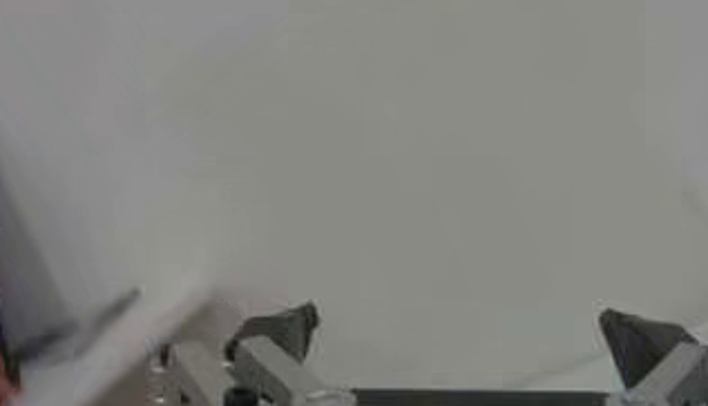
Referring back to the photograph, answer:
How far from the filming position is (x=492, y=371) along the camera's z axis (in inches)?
27.15

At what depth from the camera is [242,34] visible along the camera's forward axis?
0.684 meters

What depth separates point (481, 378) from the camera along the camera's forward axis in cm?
69.2

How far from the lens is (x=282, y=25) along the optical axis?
2.210 ft

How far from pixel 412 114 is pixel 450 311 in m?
0.185

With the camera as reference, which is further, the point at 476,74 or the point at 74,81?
the point at 74,81

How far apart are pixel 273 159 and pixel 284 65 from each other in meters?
0.088

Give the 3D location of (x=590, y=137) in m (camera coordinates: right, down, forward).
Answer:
(0.209, -0.058, 0.628)

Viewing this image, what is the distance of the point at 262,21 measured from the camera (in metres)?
0.677

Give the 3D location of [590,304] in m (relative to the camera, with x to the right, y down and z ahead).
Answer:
(0.216, 0.092, 0.657)

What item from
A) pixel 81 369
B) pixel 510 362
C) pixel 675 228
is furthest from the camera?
pixel 510 362

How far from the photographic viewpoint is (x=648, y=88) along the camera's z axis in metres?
0.608

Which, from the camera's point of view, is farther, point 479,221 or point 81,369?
point 479,221

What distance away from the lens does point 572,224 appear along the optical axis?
0.646 metres

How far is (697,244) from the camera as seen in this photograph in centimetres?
62.4

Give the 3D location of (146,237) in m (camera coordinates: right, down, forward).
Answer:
(-0.198, 0.032, 0.742)

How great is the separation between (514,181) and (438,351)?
6.92 inches

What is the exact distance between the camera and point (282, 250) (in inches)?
28.05

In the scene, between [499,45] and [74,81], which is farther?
[74,81]

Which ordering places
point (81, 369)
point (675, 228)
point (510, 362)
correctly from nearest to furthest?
point (81, 369) < point (675, 228) < point (510, 362)

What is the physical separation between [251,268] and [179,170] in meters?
0.116

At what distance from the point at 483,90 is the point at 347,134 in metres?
0.131

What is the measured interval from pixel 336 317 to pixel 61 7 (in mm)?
396
